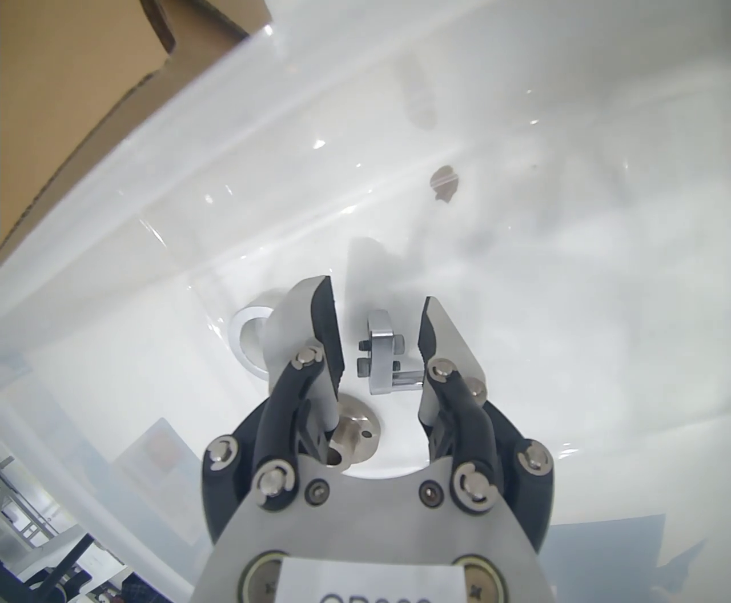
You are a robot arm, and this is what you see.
is the flanged disc near (357, 429) behind the chrome clamp near (382, 351) depth-wise Answer: Yes
need distance the chrome clamp near (382, 351) to the flanged disc near (357, 429)
Tell me briefly. Answer: About 7.4 centimeters, straight-line.
Please report the distance between the lens and the surface at (501, 479). Tell me briefly. Answer: Roughly 6.6 centimeters from the viewpoint.
How far is the surface at (265, 142) from me, looking through this camera? Answer in a sentence. Answer: It's 11.7 centimeters away.
How far away does the surface at (507, 285) sit from the point where this was shot? Answer in a sentence. Answer: The camera is 11.8 centimeters from the surface at (507, 285).
which is deeper the surface at (224, 69) or the surface at (542, 470)
Answer in a sentence. Answer: The surface at (224, 69) sits farther back.
Quick sanity check: the surface at (456, 347) more than 5 centimeters out from the camera? Answer: Yes
